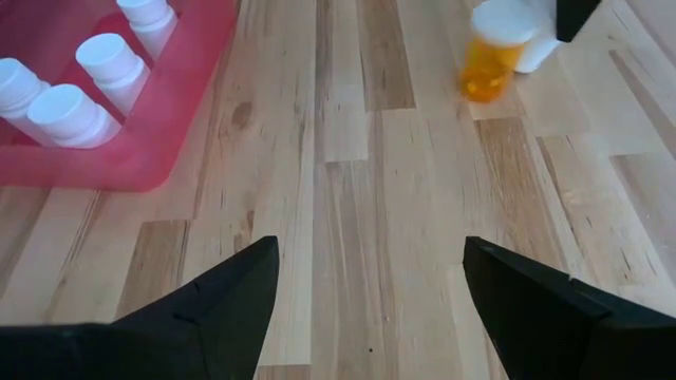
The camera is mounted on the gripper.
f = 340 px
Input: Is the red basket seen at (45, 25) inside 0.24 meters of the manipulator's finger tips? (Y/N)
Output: N
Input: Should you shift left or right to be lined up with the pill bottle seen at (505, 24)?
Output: Right
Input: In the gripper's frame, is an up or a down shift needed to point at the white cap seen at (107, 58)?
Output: Up
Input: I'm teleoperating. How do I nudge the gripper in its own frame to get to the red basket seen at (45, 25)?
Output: 31.9 centimeters to the left, 9.3 centimeters up and 29.4 centimeters forward
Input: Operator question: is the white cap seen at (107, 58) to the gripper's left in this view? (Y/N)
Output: Y
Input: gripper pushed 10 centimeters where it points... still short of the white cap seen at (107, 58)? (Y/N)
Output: Y
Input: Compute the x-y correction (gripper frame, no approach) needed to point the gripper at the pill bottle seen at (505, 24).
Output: 10.5 centimeters to the right and 8.2 centimeters up
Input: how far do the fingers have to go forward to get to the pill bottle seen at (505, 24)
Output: Approx. 17.2 centimeters
